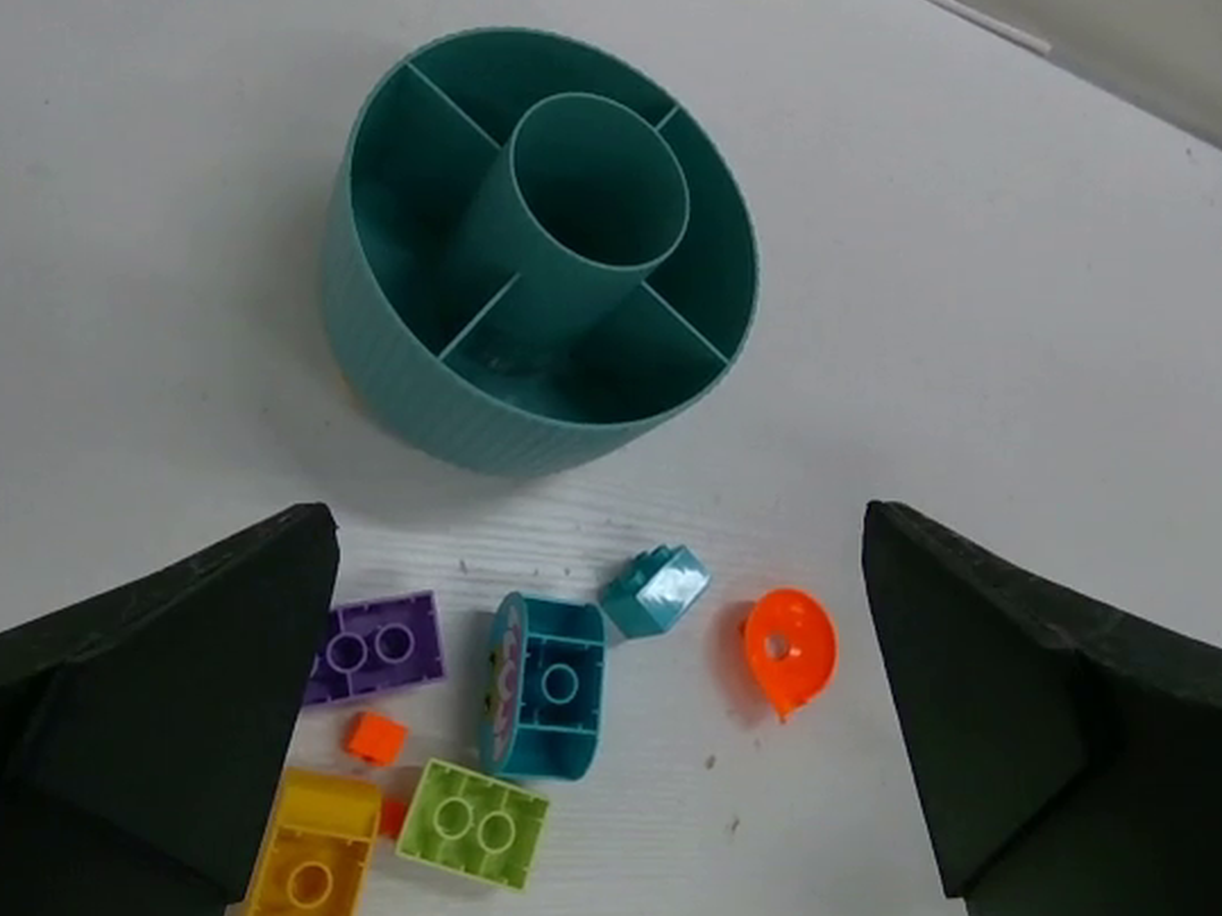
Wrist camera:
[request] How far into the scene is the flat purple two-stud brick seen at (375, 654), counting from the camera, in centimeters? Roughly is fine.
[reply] I'd estimate 30 centimeters.
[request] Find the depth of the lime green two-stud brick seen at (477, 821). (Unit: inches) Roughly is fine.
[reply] Maybe 12 inches.
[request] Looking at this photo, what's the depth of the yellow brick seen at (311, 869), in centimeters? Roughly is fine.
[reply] Somewhere near 27 centimeters.
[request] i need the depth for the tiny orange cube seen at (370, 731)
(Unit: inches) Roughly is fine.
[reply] 12 inches from the camera.
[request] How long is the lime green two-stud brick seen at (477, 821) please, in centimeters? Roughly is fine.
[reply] About 5 centimeters.
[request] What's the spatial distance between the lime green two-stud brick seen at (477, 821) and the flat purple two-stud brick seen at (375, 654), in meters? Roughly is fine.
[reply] That's roughly 0.07 meters.
